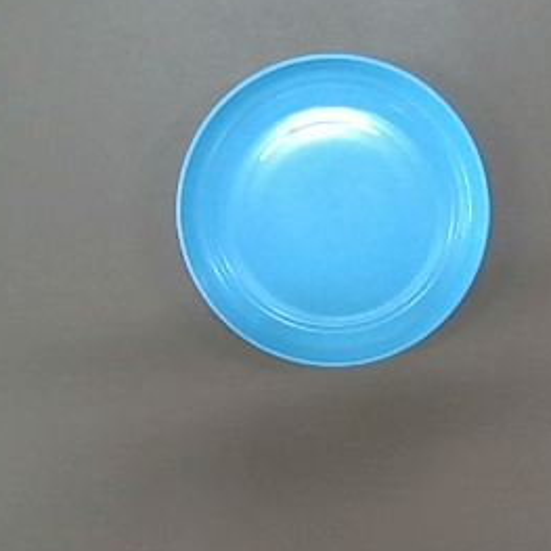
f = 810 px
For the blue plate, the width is 7.7 in.
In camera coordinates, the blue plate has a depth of 20.9 in.
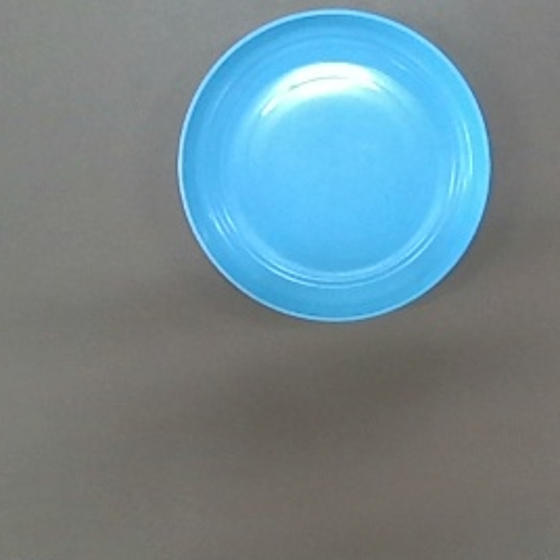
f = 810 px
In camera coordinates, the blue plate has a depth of 20.9 in.
